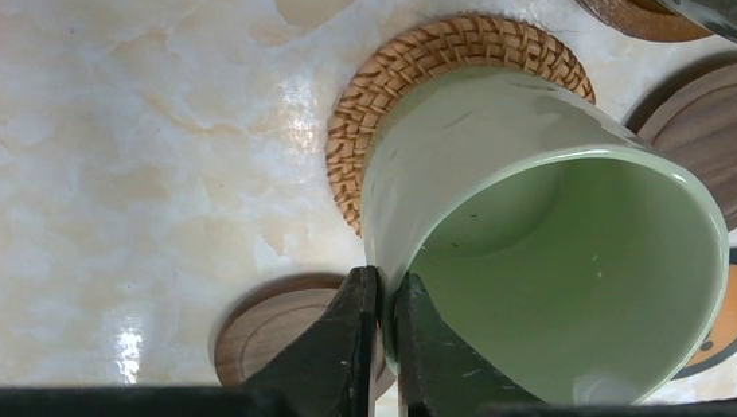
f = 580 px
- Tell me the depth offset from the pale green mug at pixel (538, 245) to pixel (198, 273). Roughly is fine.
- ~36 millimeters
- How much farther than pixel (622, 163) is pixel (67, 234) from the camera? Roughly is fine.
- ~62 millimeters
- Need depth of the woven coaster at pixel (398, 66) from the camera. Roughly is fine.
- ~205 millimeters
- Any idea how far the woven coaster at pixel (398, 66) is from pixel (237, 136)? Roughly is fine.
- ~64 millimeters
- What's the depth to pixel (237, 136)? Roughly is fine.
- ~216 millimeters
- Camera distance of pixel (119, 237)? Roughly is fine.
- ~231 millimeters
